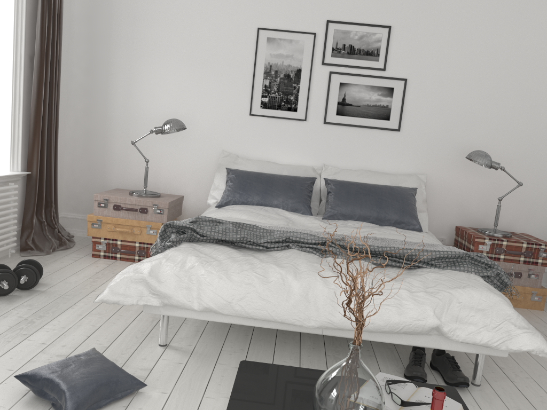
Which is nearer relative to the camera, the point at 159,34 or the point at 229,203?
the point at 229,203

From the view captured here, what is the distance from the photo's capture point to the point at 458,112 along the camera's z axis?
174 inches

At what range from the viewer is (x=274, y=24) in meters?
4.41

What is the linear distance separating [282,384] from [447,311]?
3.44 ft

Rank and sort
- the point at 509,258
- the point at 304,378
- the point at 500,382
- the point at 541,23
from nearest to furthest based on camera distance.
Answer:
the point at 304,378 → the point at 500,382 → the point at 509,258 → the point at 541,23

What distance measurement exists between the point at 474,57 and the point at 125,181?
138 inches

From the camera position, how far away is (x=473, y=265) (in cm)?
269

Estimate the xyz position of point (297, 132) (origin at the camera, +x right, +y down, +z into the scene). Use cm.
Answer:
(23, -69, 453)

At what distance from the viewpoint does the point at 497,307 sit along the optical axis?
2.32 metres

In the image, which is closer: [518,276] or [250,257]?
[250,257]

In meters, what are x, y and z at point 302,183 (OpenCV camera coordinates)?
(0.25, -0.19, 4.09)

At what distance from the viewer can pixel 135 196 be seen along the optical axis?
409 centimetres

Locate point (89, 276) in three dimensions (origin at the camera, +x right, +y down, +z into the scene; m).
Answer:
(-1.39, 0.54, 3.58)

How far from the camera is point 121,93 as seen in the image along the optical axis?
4585 mm

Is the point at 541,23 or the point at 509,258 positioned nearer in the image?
the point at 509,258

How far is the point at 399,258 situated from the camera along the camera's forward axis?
111 inches

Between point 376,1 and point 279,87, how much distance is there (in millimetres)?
1174

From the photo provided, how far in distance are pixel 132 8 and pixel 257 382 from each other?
156 inches

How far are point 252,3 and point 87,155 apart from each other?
2168mm

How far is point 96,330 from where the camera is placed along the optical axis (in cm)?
267

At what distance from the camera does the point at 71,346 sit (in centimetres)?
245

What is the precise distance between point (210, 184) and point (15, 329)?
93.9 inches

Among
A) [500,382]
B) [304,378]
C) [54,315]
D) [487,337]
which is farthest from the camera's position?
[54,315]
